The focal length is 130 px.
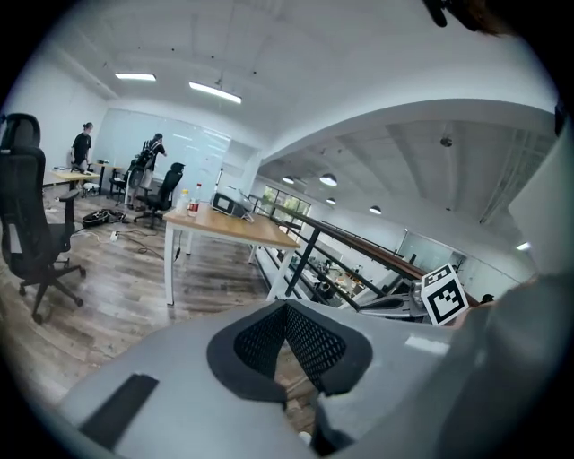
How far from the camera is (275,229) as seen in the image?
1440mm

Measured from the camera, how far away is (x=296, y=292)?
4.575 feet

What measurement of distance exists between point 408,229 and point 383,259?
20.685ft

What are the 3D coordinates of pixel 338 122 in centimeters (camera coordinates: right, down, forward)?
(59.8, -126.2, 126.8)

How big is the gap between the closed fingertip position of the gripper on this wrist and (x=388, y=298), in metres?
0.255

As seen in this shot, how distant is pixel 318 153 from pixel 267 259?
461.4 cm

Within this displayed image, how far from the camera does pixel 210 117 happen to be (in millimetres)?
2875

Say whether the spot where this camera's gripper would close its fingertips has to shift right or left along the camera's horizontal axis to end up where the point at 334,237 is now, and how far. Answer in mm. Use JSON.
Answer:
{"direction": "right", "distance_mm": 406}

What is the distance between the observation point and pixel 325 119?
152.7 centimetres

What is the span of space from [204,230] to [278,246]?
1.809 ft

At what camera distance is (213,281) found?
1.377 metres

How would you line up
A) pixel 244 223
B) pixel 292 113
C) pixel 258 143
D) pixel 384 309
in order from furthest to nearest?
pixel 258 143, pixel 292 113, pixel 244 223, pixel 384 309

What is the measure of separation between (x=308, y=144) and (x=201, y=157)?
10.180 ft

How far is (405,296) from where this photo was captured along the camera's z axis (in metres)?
0.209

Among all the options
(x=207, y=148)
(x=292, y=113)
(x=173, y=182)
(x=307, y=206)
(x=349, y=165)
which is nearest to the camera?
(x=173, y=182)

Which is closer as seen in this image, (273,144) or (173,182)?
(173,182)

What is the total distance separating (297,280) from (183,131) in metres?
4.673

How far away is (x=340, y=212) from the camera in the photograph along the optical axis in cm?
818.4

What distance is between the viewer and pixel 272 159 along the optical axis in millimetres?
3531

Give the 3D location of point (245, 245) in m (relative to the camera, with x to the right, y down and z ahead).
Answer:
(-0.860, 0.296, 2.717)

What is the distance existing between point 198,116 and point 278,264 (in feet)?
14.714

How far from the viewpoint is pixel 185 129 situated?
272.5 cm

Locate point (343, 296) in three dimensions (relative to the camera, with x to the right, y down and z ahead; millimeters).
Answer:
(434, 500, 930)

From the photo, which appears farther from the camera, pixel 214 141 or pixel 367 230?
pixel 367 230

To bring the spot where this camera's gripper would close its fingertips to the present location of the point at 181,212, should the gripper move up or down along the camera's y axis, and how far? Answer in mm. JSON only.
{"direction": "up", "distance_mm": 177}

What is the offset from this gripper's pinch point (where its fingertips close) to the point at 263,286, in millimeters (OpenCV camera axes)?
(-313, 662, 1543)
